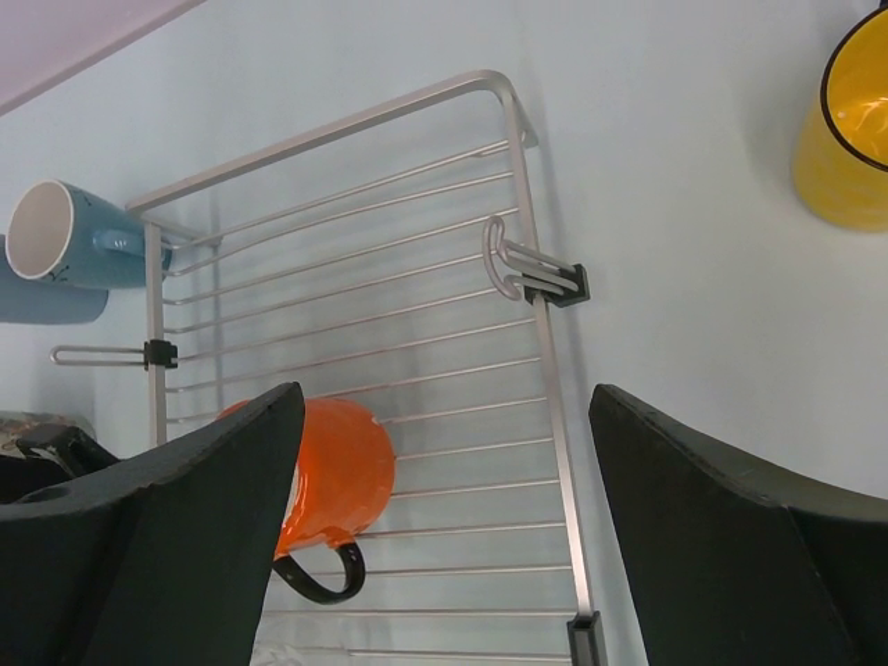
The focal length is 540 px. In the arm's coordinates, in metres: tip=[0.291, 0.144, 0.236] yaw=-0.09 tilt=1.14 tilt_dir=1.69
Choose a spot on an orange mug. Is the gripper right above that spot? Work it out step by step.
Orange mug: at (343, 484)
Where the gripper would land: (568, 420)
Offset right in the image ≈ -0.122 m
Offset up in the image ≈ -0.033 m
Image right, in the arm's axes = (cos(yaw), sin(yaw)) = (cos(-0.09), sin(-0.09)) = (0.996, -0.090)
Image up, in the arm's axes = (-sin(yaw), cos(yaw)) = (0.090, 0.996)
Move = offset right · image right + offset up · image up = -0.122 · (0.996, -0.090) + (-0.033) · (0.090, 0.996) = (-0.124, -0.022) m
Goal = tip + move = (0.291, 0.144) + (-0.124, -0.022) = (0.167, 0.122) m
Distance to move = √((-0.124)² + (-0.022)²) = 0.126 m
Lined up (within 0.02 m)? 0.126 ≥ 0.02, so no
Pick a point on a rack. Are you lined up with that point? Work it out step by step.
Rack: at (362, 292)
Where the gripper would land: (568, 420)
Offset right in the image ≈ -0.166 m
Offset up in the image ≈ 0.105 m
Image right, in the arm's axes = (cos(yaw), sin(yaw)) = (cos(-0.09), sin(-0.09)) = (0.996, -0.090)
Image up, in the arm's axes = (-sin(yaw), cos(yaw)) = (0.090, 0.996)
Move = offset right · image right + offset up · image up = -0.166 · (0.996, -0.090) + 0.105 · (0.090, 0.996) = (-0.156, 0.120) m
Goal = tip + move = (0.291, 0.144) + (-0.156, 0.120) = (0.135, 0.264) m
Distance to move = √((-0.156)² + 0.120²) = 0.197 m
Lined up (within 0.02 m)? 0.197 ≥ 0.02, so no
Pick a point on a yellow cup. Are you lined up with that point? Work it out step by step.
Yellow cup: at (840, 163)
Where the gripper would land: (568, 420)
Offset right in the image ≈ 0.134 m
Offset up in the image ≈ 0.116 m
Image right, in the arm's axes = (cos(yaw), sin(yaw)) = (cos(-0.09), sin(-0.09)) = (0.996, -0.090)
Image up, in the arm's axes = (-sin(yaw), cos(yaw)) = (0.090, 0.996)
Move = offset right · image right + offset up · image up = 0.134 · (0.996, -0.090) + 0.116 · (0.090, 0.996) = (0.144, 0.103) m
Goal = tip + move = (0.291, 0.144) + (0.144, 0.103) = (0.435, 0.247) m
Distance to move = √(0.144² + 0.103²) = 0.177 m
Lined up (within 0.02 m)? 0.177 ≥ 0.02, so no
